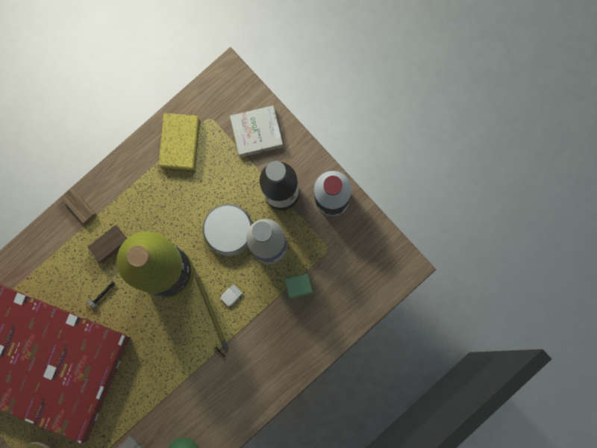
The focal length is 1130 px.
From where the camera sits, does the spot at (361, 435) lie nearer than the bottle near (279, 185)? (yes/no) no
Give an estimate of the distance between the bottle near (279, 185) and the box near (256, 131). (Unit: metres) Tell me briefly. ~0.20 metres
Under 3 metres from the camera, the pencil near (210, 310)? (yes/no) yes
